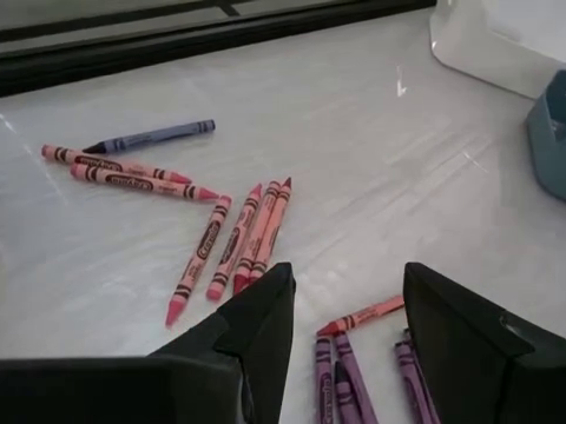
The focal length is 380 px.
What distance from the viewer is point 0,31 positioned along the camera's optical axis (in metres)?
0.299

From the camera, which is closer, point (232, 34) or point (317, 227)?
point (317, 227)

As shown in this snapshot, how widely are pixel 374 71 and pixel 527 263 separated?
24.7cm

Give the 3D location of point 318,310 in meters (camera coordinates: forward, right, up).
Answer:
(0.230, 0.022, -0.060)

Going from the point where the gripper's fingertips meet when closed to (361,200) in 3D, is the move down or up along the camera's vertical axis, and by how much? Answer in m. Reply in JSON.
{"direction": "up", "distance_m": 0.029}

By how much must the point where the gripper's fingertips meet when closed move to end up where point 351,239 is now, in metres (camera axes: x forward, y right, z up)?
(0.160, 0.030, 0.000)

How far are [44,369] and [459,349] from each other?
0.067 meters

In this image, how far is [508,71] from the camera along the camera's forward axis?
44.1cm

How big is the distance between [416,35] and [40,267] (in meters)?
0.487

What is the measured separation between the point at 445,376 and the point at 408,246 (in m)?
0.209

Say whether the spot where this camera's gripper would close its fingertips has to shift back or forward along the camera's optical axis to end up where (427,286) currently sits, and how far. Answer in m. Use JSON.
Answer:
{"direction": "back", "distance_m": 0.022}

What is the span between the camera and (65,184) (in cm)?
24.1

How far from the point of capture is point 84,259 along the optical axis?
0.217 meters

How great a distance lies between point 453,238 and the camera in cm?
29.4

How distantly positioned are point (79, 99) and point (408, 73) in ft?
1.084

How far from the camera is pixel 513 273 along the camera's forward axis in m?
0.288

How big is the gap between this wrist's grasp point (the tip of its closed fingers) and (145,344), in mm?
134

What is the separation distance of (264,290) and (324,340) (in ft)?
0.468

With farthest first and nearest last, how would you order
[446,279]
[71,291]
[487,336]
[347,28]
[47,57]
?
1. [347,28]
2. [47,57]
3. [71,291]
4. [446,279]
5. [487,336]

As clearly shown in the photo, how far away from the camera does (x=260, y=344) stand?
6.8cm

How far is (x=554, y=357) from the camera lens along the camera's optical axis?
0.178ft

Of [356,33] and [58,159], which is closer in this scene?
[58,159]

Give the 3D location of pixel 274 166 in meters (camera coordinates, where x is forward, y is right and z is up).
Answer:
(0.291, -0.006, 0.034)

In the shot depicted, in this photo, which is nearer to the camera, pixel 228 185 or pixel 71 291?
pixel 71 291

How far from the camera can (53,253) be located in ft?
0.704

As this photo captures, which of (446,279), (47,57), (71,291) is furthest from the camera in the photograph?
(47,57)

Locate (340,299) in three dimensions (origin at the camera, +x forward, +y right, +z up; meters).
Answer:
(0.238, 0.036, -0.055)
